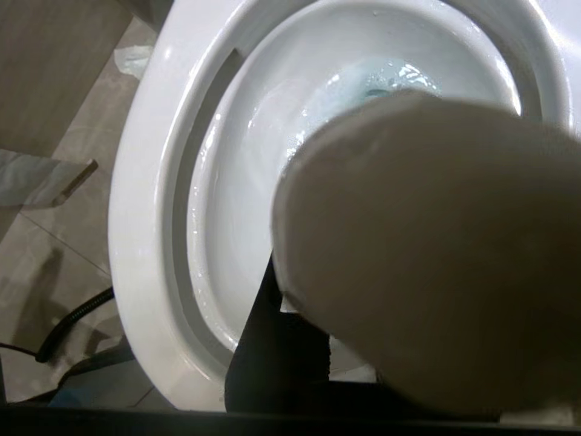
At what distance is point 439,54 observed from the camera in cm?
37.9

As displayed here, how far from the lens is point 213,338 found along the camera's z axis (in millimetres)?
367

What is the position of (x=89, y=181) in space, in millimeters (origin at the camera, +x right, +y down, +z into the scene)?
(-390, -71, 774)

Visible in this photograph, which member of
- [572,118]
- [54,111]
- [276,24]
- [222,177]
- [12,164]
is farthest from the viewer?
[54,111]

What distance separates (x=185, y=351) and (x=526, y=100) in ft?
1.211

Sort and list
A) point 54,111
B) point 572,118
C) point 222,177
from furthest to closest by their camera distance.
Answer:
point 54,111
point 222,177
point 572,118

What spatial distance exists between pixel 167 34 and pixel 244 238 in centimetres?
20.9

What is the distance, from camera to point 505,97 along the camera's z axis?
354 millimetres

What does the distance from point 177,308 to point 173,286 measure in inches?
0.74

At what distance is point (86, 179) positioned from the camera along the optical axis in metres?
0.774

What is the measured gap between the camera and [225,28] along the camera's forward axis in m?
0.301

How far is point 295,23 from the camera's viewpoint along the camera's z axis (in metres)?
0.356

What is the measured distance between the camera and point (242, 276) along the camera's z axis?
417mm

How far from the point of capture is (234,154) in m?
0.404

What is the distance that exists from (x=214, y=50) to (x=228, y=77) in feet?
0.150

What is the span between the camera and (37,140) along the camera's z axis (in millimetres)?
721

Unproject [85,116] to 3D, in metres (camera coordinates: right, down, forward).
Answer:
(-0.392, -0.194, 0.760)

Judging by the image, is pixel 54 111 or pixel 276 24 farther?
pixel 54 111

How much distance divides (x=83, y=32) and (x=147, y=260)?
53.8 centimetres

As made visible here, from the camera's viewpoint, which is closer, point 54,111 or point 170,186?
point 170,186

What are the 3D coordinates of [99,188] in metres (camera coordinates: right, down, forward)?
(-0.371, -0.058, 0.774)

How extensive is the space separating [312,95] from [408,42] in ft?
0.367

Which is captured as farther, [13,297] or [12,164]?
[13,297]
